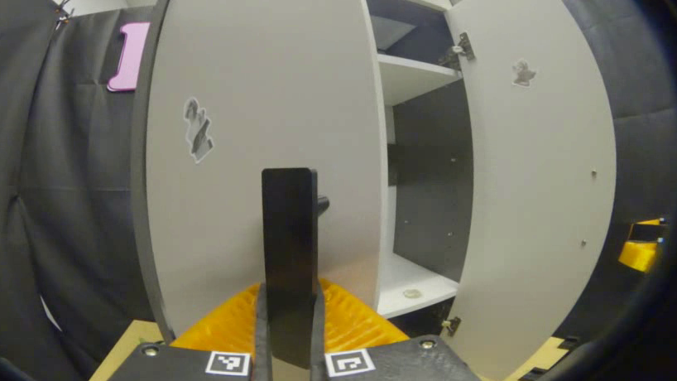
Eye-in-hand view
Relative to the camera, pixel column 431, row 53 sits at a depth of 0.481 m.
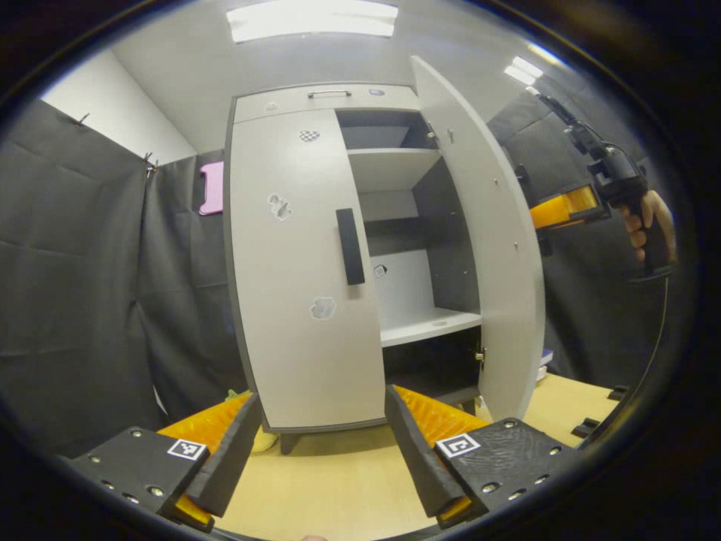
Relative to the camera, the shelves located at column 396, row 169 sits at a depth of 0.617 m.
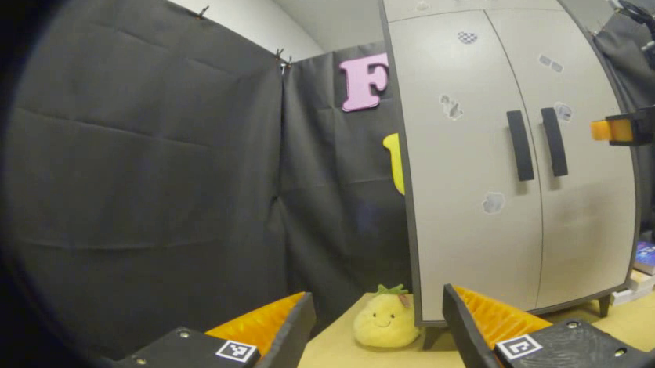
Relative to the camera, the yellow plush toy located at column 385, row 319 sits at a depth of 0.527 m.
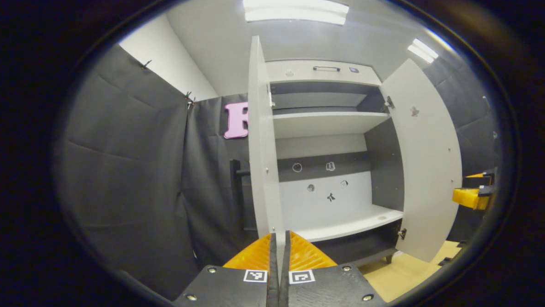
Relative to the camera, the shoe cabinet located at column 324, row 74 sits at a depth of 0.489 m.
